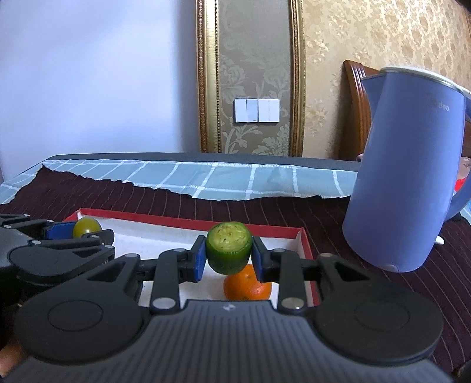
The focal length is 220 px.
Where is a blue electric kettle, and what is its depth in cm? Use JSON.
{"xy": [403, 198], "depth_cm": 18.1}
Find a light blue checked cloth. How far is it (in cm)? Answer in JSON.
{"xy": [218, 181], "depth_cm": 44.1}
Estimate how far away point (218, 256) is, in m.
0.13
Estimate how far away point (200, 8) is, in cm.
57.9
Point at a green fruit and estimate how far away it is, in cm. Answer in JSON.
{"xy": [229, 239], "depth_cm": 12.9}
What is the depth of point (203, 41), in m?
0.64
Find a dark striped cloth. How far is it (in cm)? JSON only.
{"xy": [54, 194], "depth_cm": 38.3}
